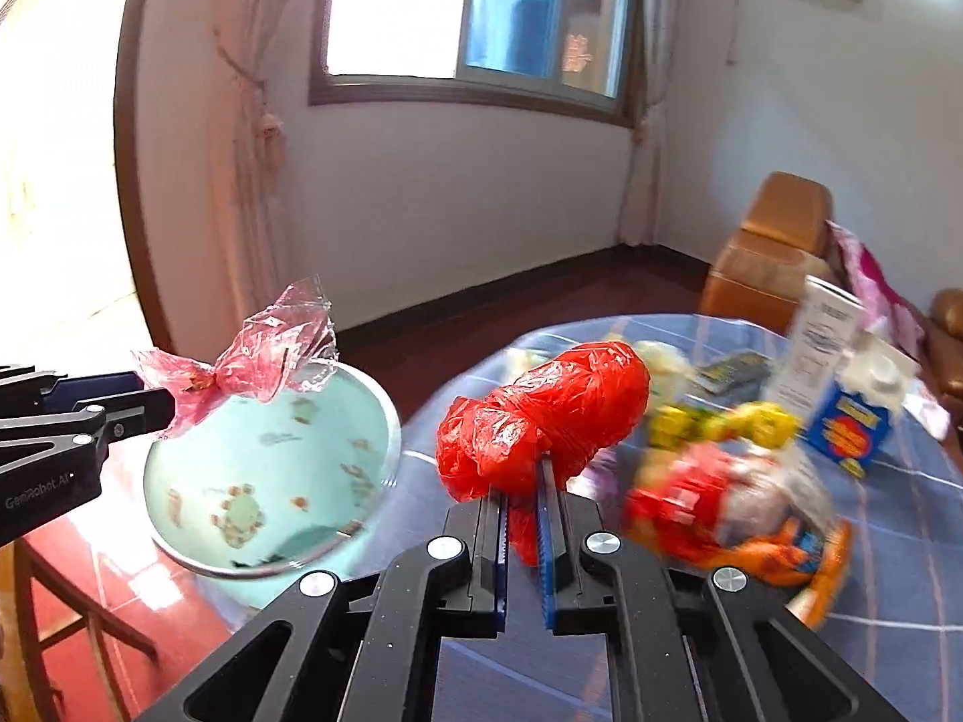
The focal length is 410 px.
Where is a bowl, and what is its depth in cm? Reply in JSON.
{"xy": [265, 487], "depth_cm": 37.6}
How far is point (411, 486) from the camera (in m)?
0.233
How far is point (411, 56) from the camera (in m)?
1.075
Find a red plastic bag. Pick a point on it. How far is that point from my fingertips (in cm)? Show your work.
Where the fingertips would meet: at (518, 477), depth ~ 12.9 cm
Red plastic bag: at (574, 406), depth ~ 12.6 cm
Ahead = object depth - fingertip depth = 12.6 - 12.9 = -0.3 cm
Right of the fingertips ~ 1.7 cm
Down from the fingertips ~ -2.3 cm
Straight-line distance = sqrt(ahead**2 + right**2 + down**2) = sqrt((-0.3)**2 + 1.7**2 + (-2.3)**2) = 2.9 cm
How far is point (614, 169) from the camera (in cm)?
212.4
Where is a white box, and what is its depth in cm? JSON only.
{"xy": [826, 319], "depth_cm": 27.3}
